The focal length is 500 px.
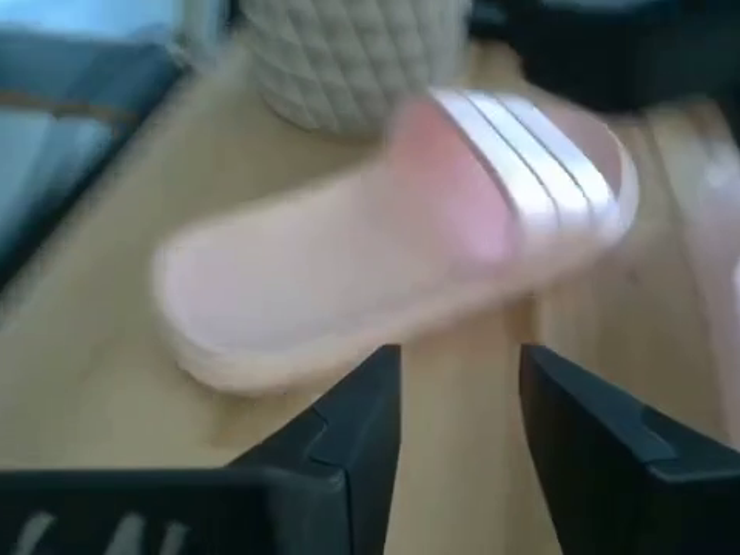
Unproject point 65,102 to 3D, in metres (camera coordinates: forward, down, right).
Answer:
(0.319, -0.106, -0.183)

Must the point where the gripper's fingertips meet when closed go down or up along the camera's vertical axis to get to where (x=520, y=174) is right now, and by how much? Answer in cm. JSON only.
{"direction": "up", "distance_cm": 6.2}

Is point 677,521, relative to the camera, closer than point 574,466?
Yes

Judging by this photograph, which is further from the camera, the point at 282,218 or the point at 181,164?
the point at 181,164

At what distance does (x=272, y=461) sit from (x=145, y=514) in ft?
0.08

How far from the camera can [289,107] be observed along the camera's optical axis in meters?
0.30

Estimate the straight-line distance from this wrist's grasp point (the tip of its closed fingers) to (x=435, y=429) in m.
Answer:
0.10

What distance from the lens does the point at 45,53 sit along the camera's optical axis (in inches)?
13.89

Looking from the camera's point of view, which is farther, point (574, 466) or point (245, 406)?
point (245, 406)

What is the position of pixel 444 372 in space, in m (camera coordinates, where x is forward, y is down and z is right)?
(0.210, 0.040, 0.032)

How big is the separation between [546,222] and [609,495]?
0.15 m

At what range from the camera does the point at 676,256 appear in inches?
10.12

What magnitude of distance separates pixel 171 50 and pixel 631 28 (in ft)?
1.03

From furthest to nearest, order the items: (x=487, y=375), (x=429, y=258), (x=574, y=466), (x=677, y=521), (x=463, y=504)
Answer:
(x=429, y=258) → (x=487, y=375) → (x=463, y=504) → (x=574, y=466) → (x=677, y=521)

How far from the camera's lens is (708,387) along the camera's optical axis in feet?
0.68

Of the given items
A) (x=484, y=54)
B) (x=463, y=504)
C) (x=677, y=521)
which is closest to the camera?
(x=677, y=521)

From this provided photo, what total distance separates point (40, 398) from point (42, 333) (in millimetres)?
30

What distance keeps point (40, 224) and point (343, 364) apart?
0.546ft

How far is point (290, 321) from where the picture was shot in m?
0.21

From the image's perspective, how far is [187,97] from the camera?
0.33 meters

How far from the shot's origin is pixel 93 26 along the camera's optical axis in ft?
1.24

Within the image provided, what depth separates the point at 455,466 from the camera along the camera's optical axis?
0.606 feet

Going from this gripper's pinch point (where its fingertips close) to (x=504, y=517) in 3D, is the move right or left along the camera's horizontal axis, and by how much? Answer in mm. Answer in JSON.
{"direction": "right", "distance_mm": 27}

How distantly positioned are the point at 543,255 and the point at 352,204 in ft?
0.31

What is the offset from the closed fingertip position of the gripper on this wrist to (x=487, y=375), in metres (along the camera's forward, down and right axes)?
(0.101, 0.023, 0.030)

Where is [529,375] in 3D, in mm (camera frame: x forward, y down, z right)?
(91, 18, 30)

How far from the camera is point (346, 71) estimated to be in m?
0.27
